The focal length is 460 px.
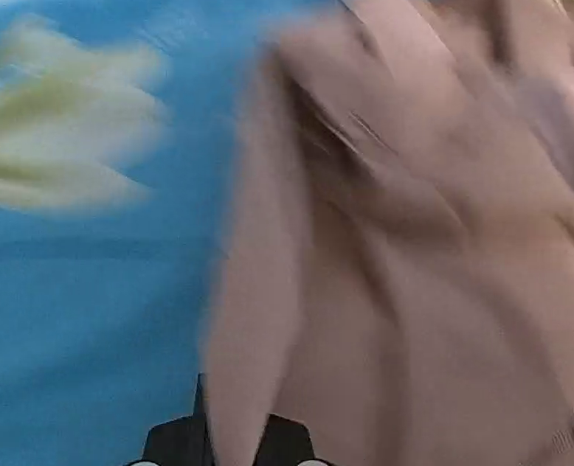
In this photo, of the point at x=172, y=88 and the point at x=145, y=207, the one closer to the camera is the point at x=145, y=207.
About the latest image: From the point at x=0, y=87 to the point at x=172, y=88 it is 4.8 inches.
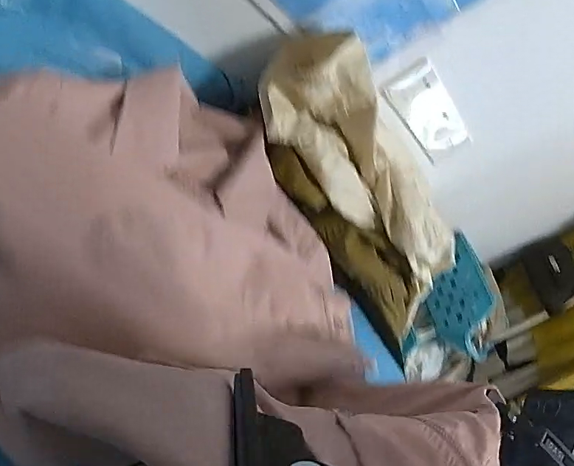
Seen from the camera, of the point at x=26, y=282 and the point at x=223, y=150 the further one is the point at x=223, y=150.
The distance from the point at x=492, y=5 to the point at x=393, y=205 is 12.3 inches.
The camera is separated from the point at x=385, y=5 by 18.9 inches.
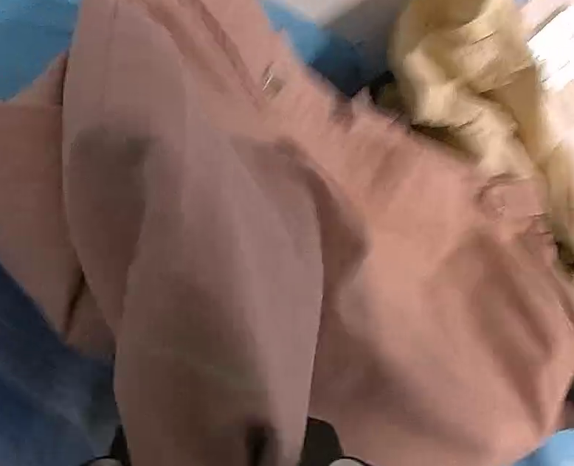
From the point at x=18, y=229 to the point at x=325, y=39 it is 13.0 inches.
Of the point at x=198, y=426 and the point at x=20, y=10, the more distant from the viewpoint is the point at x=20, y=10.
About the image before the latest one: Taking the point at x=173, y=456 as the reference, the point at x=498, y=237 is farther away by 41.8 inches.
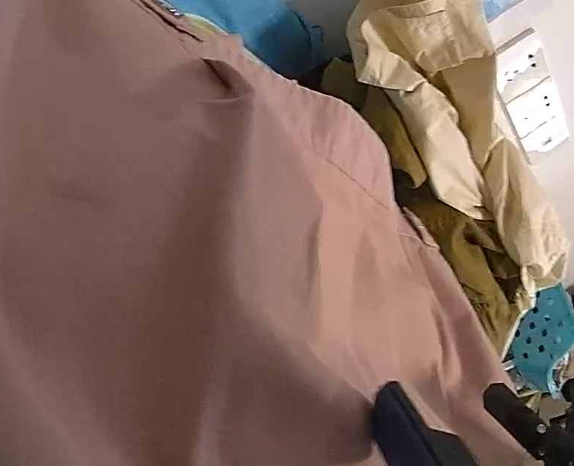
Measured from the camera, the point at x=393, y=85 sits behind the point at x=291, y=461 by 8.6 inches.
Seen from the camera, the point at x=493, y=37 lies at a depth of 17.3 inches.
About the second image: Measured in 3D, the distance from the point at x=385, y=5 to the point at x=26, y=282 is 19.0 inches.
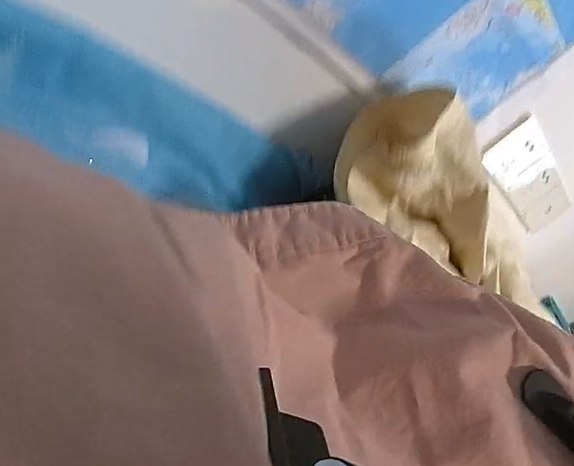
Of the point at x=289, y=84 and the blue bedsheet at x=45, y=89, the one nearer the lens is the blue bedsheet at x=45, y=89.
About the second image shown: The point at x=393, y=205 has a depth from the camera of 21.1 inches.
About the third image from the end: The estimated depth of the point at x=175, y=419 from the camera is 3.1 inches.
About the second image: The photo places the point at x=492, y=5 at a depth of 20.1 inches.
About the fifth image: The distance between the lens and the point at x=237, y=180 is 15.1 inches.
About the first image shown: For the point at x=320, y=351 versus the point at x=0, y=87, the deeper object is the point at x=0, y=87.
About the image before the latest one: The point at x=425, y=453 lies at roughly 3.4 inches from the camera.
